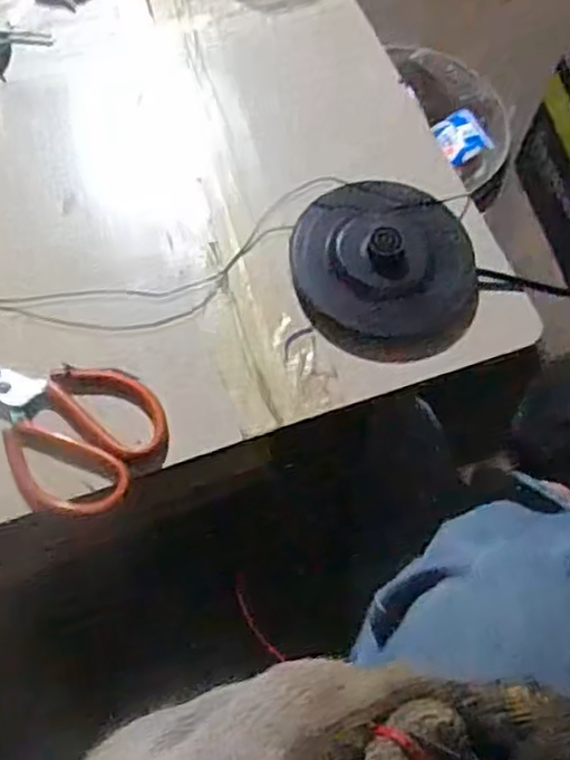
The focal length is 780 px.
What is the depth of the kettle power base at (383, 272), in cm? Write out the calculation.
Edge pixels: (289, 268), (477, 268)
Actual size ≈ 14.5 cm
Size in the image = 477 − 289 = 188 px
Depth = focal length × actual size ÷ size in the image = 780 × 14.5 ÷ 188 = 60.2 cm
